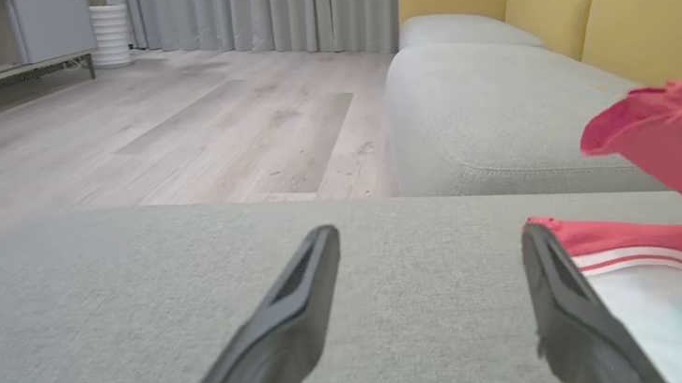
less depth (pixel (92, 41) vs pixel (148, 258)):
pixel (148, 258)
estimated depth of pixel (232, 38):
373.0 cm
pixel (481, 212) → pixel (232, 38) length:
367.4 cm
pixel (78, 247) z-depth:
39.0 cm
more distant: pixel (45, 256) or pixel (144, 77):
pixel (144, 77)
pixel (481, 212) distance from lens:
38.2 cm
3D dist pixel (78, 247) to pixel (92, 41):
280.1 cm
